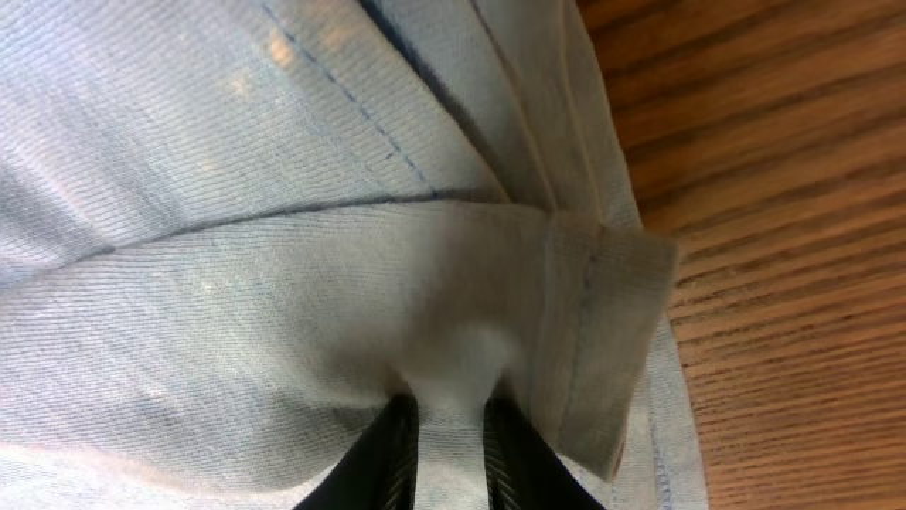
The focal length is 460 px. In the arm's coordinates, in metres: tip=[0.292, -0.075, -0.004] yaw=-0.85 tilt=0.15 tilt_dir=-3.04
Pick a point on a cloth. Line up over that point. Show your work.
Cloth: at (319, 217)
Spot straight below the gripper: (448, 421)
Gap right in the image ≈ -0.021 m
Gap up in the image ≈ 0.044 m
Image right, in the arm's axes = (cos(yaw), sin(yaw)) = (cos(-0.85), sin(-0.85)) = (0.660, -0.751)
Image up, in the arm's axes = (-sin(yaw), cos(yaw)) = (0.751, 0.660)
Move = gap right × image right + gap up × image up = -0.021 × (0.660, -0.751) + 0.044 × (0.751, 0.660) = (0.019, 0.045) m
New position = tip + move = (0.292, -0.075) + (0.019, 0.045) = (0.311, -0.030) m
Length of the move = √(0.019² + 0.045²) = 0.049 m
Lined up before the move (within 0.02 m)? 0.049 ≥ 0.02, so no
